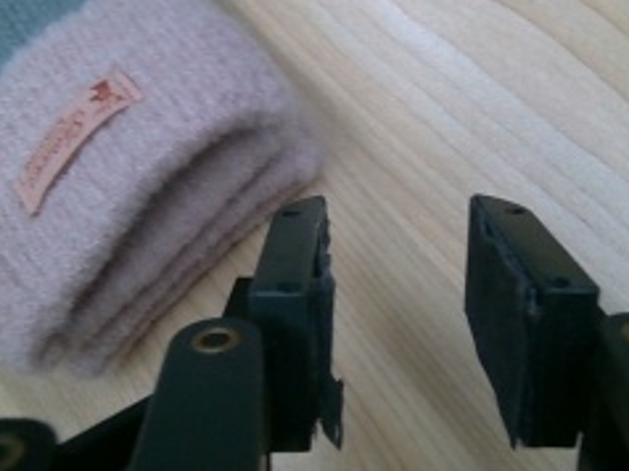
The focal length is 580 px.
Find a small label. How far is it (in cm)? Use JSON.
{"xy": [112, 93], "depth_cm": 11.0}
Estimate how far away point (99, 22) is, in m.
0.12
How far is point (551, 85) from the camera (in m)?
0.15
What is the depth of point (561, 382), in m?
0.07
